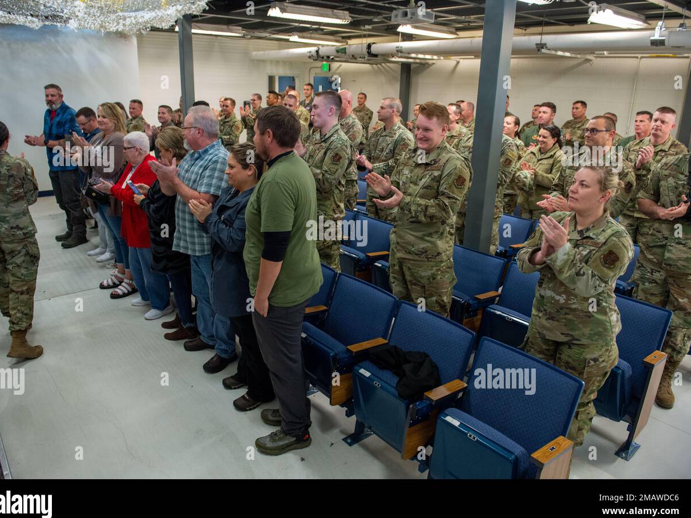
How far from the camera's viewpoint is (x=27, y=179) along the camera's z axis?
11.1 feet

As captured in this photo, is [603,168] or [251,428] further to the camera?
[251,428]

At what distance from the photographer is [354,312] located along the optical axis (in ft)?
9.34

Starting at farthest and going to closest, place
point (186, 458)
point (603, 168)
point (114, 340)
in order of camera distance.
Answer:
point (114, 340)
point (186, 458)
point (603, 168)

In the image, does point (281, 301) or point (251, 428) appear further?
point (251, 428)

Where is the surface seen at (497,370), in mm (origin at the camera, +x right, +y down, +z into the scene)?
(694, 509, 2206)

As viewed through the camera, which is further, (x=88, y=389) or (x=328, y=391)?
(x=88, y=389)

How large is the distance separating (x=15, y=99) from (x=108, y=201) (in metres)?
5.50

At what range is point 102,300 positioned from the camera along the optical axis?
174 inches

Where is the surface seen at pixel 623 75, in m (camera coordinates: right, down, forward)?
(4.88, -3.23, 8.52)

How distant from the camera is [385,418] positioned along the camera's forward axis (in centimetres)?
230

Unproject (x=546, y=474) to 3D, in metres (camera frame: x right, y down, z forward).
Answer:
(0.75, 0.81, 1.81)

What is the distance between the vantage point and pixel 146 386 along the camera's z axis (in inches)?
124

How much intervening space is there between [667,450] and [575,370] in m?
0.98

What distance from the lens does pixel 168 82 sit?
1208 centimetres

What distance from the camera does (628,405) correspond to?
2.51 m

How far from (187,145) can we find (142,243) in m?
0.90

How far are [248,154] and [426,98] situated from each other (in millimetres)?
10554

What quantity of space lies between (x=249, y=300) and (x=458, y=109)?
518 centimetres

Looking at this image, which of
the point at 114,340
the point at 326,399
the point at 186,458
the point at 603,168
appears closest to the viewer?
the point at 603,168

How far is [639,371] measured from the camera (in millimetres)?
2491

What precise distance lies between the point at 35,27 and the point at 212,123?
22.9 feet

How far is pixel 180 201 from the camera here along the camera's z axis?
3.09 m
